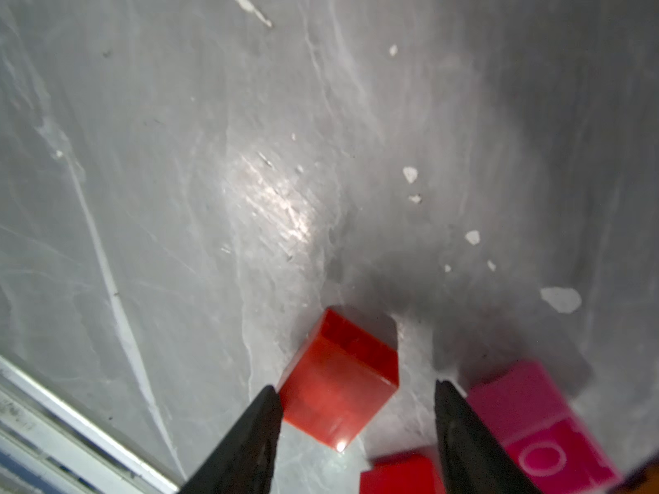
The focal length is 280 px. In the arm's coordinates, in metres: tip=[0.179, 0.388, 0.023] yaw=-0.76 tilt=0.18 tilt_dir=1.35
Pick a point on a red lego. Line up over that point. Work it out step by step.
Red lego: pixel (338, 381)
Spot straight below the gripper: (361, 401)
Error right in the image: about -0.008 m
Error up in the image: about 0.009 m
Image right, in the arm's axes = (cos(yaw), sin(yaw)) = (cos(-0.76), sin(-0.76)) = (0.725, -0.689)
Image up, in the arm's axes = (-sin(yaw), cos(yaw)) = (0.689, 0.725)
Move = error right * image right + error up * image up = -0.008 * (0.725, -0.689) + 0.009 * (0.689, 0.725) = (0.000, 0.012) m
New position = tip + move = (0.179, 0.388) + (0.000, 0.012) = (0.179, 0.400) m
Length of the move = sqrt(0.000^2 + 0.012^2) = 0.012 m
Lined up to begin with (within 0.02 m)? 0.012 < 0.02, so yes
